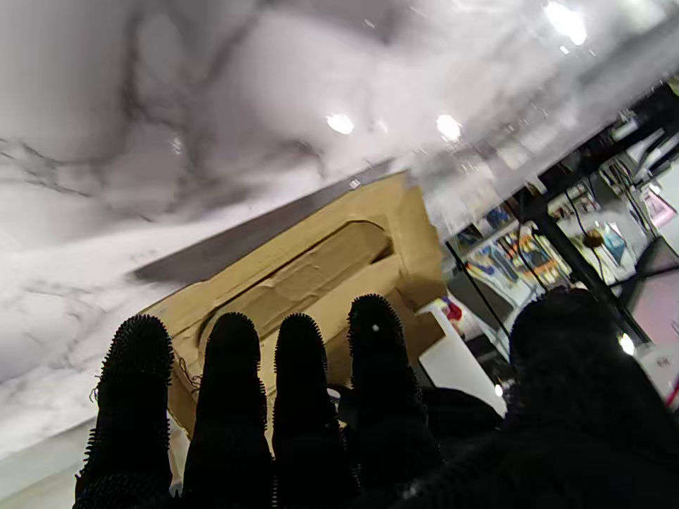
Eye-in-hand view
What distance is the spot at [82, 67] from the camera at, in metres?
I'd estimate 0.088m.
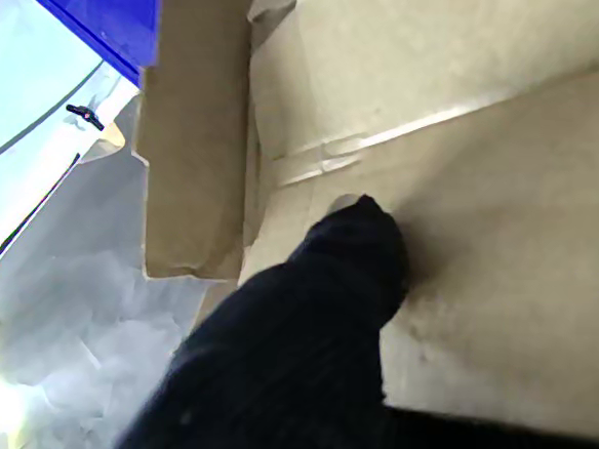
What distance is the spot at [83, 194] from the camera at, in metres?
I'd estimate 1.243m.
